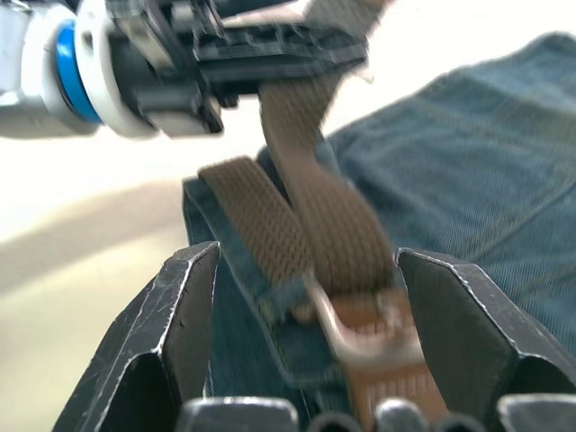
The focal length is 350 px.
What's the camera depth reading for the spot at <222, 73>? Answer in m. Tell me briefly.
The spot at <222, 73> sits about 0.160 m away.

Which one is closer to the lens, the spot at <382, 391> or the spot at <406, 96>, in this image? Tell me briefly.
The spot at <382, 391>, by the look of it.

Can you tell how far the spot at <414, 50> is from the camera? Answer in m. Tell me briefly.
0.444 m or so.

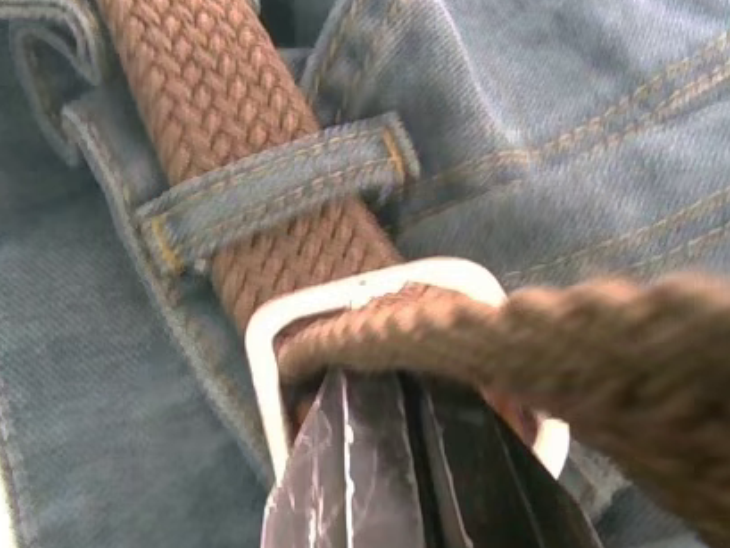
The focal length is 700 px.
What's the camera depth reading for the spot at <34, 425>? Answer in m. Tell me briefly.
The spot at <34, 425> sits about 0.117 m away.

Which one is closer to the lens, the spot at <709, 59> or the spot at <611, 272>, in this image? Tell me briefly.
The spot at <611, 272>, by the look of it.

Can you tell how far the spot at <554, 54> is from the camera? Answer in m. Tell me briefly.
0.155 m or so.

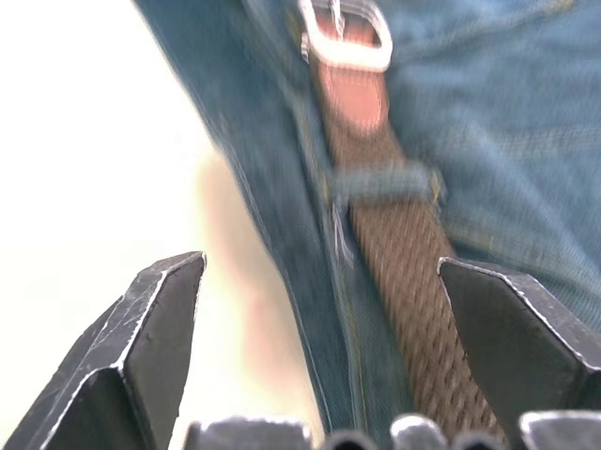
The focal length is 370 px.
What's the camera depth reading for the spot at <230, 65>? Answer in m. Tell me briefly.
The spot at <230, 65> sits about 0.169 m away.

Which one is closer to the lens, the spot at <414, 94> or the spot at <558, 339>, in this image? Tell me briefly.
The spot at <558, 339>, by the look of it.

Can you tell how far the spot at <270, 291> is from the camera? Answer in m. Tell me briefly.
0.146 m or so.

